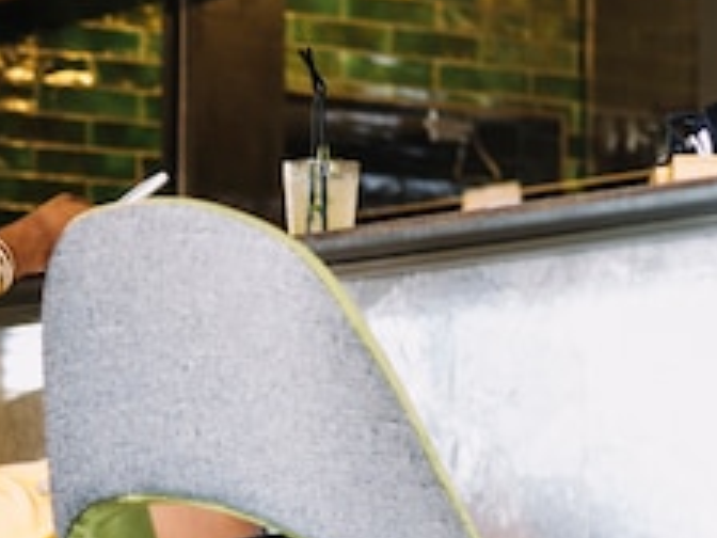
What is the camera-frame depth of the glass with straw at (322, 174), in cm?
315.8
